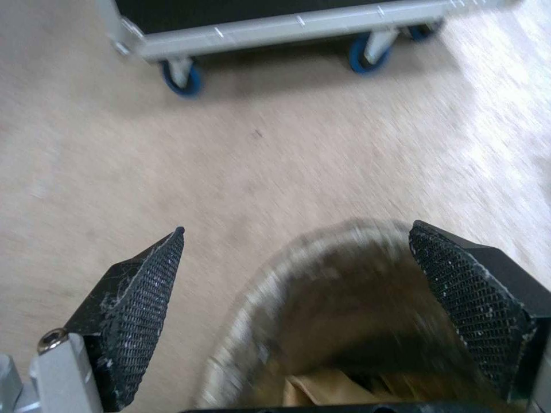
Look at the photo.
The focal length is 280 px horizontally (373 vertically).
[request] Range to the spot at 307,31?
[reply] 500mm.
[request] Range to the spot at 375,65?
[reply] 652mm.
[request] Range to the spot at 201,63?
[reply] 710mm.
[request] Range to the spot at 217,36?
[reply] 507mm.
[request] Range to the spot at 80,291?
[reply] 473mm.
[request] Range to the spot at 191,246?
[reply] 501mm.
